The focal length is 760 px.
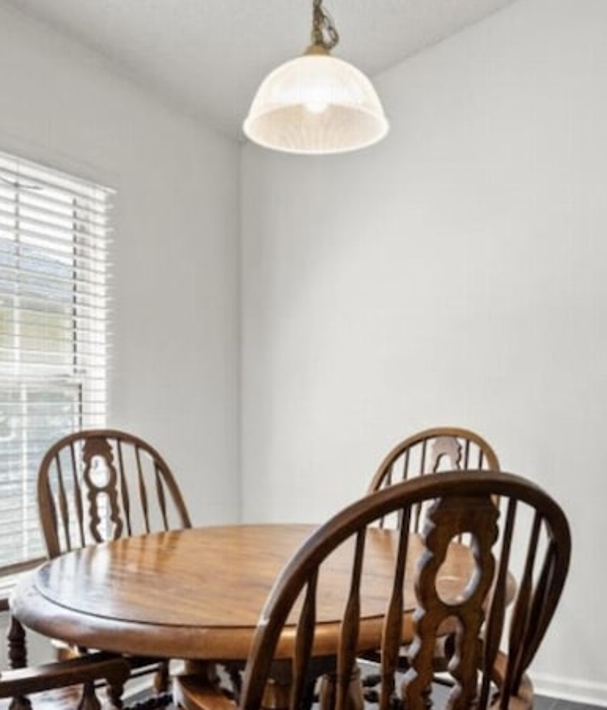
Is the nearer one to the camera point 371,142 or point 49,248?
point 371,142

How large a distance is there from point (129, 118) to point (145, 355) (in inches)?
37.3

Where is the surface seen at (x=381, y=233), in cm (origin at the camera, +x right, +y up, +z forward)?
(34, 53, 332)

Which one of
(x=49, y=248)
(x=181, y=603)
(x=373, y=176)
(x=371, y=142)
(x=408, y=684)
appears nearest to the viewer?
(x=408, y=684)

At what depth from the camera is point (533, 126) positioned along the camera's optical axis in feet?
9.88

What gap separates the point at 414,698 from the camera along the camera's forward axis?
1008 mm

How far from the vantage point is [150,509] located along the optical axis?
9.99 ft

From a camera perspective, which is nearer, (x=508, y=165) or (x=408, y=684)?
(x=408, y=684)

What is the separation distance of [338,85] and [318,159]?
179 cm

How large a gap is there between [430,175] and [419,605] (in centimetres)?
250

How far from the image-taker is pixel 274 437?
3.56 meters

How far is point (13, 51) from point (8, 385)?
1.11 m

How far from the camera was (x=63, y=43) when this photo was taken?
276cm

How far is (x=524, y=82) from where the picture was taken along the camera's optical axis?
3043 mm

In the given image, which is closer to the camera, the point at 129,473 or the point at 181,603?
the point at 181,603

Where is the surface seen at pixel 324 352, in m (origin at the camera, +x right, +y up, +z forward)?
(0.10, 0.01, 3.44)

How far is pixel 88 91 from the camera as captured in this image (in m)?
2.86

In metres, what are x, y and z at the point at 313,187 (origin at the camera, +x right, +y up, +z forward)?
(0.05, 0.77, 3.52)

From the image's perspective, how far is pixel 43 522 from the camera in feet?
7.08

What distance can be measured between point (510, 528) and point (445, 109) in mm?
2525

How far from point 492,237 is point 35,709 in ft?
7.65

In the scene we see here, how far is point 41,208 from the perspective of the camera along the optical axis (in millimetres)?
2640

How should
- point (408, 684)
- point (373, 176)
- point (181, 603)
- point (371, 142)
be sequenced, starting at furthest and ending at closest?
point (373, 176) > point (371, 142) > point (181, 603) > point (408, 684)
